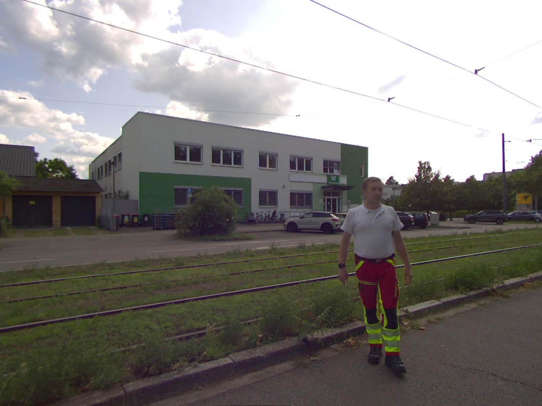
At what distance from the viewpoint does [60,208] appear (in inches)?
955

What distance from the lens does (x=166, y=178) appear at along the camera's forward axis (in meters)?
28.7

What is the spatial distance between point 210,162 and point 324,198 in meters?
15.4

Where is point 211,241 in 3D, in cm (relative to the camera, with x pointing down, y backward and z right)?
(181, -1634, -296)

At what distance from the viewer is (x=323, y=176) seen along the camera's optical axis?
39.7m

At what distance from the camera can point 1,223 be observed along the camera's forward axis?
60.7 feet

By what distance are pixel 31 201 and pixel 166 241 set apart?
14.1 meters

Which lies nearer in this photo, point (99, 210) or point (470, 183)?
point (99, 210)

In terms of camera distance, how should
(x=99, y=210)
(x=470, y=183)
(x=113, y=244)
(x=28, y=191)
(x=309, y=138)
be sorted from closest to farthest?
(x=113, y=244) → (x=28, y=191) → (x=99, y=210) → (x=309, y=138) → (x=470, y=183)

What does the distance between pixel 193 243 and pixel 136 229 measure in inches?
393

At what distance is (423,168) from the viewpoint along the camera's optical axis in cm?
4872

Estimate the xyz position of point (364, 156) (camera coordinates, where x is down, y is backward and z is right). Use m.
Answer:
(-5.84, -44.41, 12.27)

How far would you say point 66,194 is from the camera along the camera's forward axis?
24535mm

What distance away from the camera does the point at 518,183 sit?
164ft

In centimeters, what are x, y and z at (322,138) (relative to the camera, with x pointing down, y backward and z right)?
(-735, -3981, 602)

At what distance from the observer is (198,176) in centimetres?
3045

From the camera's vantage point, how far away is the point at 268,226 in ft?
84.4

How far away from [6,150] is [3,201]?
10.3 metres

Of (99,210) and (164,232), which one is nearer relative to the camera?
(164,232)

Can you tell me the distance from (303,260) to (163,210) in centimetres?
2193

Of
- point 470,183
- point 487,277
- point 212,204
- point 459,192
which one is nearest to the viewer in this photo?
point 487,277

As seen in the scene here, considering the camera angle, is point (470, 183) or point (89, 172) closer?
point (89, 172)

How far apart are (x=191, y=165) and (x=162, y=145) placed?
10.2ft
